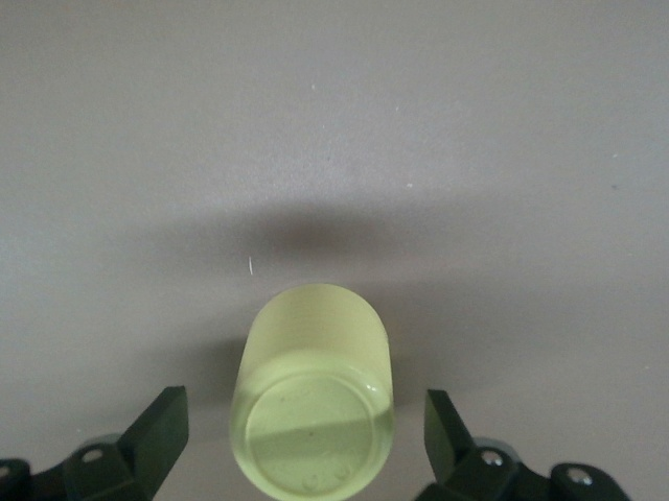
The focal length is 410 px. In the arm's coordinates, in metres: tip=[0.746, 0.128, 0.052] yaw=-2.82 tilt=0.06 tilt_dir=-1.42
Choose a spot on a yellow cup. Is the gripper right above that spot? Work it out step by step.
Yellow cup: at (314, 408)
Spot straight below the gripper: (310, 399)
Gap right in the picture ≈ 0.002 m
Gap up in the picture ≈ 0.010 m (as if seen from straight overhead; perspective puts the point's pixel below the landing spot)
Picture right, in the arm's axes = (cos(yaw), sin(yaw)) = (cos(-2.82), sin(-2.82)) = (-0.949, -0.316)
Picture up, in the arm's axes = (-sin(yaw), cos(yaw)) = (0.316, -0.949)
Move = gap right × picture right + gap up × picture up = 0.002 × (-0.949, -0.316) + 0.010 × (0.316, -0.949) = (0.001, -0.010) m
Target = tip + move = (0.746, 0.128) + (0.001, -0.010) = (0.747, 0.118) m
Length of the move = √(0.001² + (-0.010)²) = 0.010 m
Lined up (within 0.02 m)? 0.010 < 0.02, so yes
